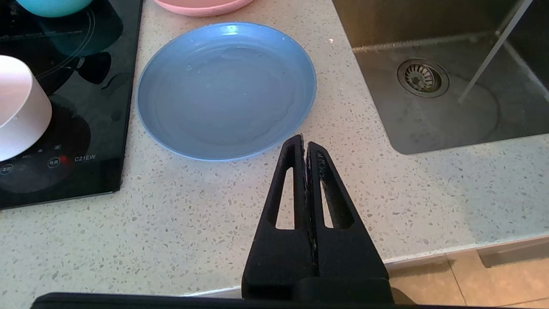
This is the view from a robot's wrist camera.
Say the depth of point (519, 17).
The camera is 25.5 inches from point (519, 17).

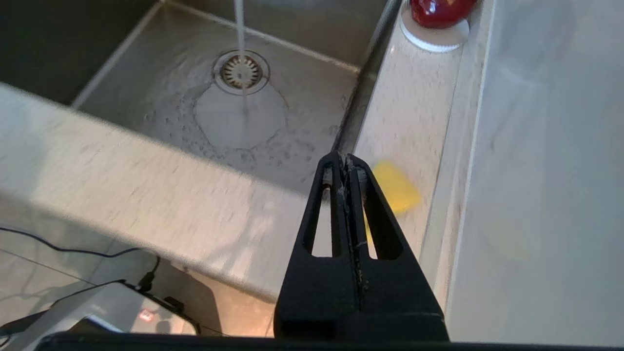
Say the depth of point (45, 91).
The camera is 20.4 inches from point (45, 91).

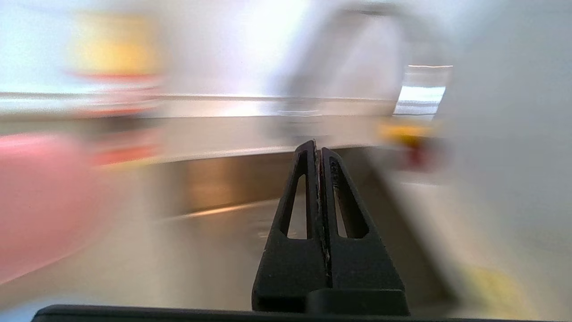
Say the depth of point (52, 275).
The camera is 14.0 inches from point (52, 275).

